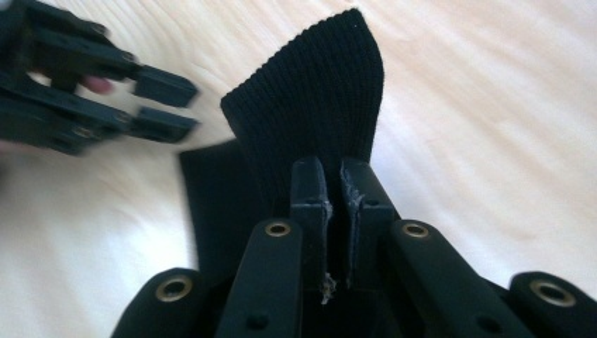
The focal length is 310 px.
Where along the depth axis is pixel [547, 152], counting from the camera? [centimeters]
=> ~23.7 cm
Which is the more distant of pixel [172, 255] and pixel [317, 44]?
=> pixel [172, 255]
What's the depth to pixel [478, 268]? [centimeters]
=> ~20.8 cm
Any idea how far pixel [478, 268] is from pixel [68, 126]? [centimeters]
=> ~26.7 cm
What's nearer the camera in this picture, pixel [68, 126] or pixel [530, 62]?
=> pixel [68, 126]
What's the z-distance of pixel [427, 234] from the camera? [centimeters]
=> ~7.0 cm
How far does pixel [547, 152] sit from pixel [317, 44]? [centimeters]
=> ~23.7 cm
